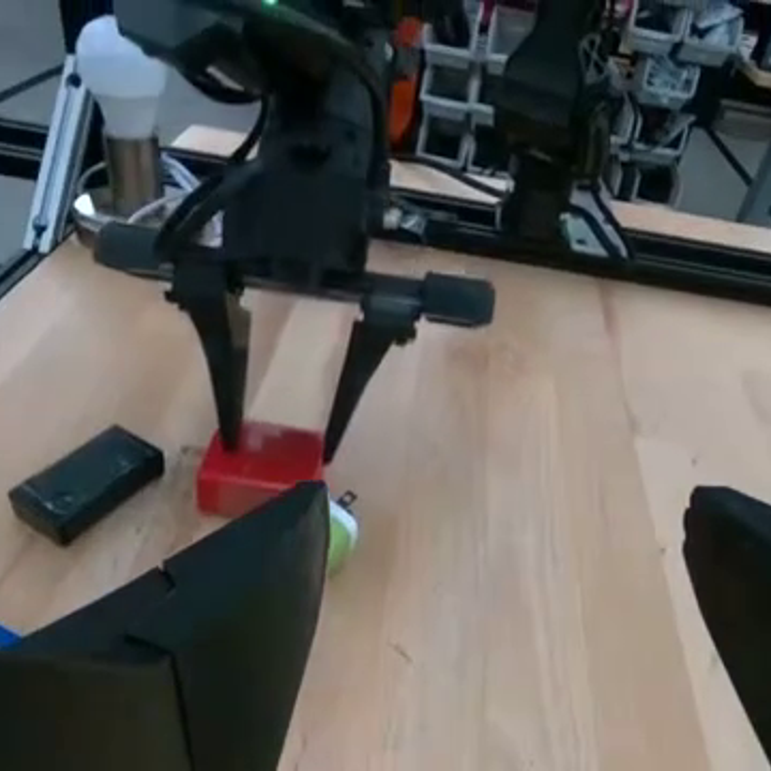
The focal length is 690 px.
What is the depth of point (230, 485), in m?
0.33
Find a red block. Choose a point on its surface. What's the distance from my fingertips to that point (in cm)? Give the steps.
Where the fingertips would meet: pixel (503, 507), depth ≈ 10.9 cm
Red block: pixel (273, 461), depth ≈ 33.7 cm
Ahead = object depth - fingertip depth = 33.7 - 10.9 = 22.8 cm
Right of the fingertips ≈ -9.0 cm
Down from the fingertips ≈ 1.7 cm
Distance = √(ahead² + right² + down²) = √(22.8² + (-9.0)² + 1.7²) = 24.6 cm
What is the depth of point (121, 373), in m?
0.41
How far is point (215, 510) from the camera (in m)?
0.34
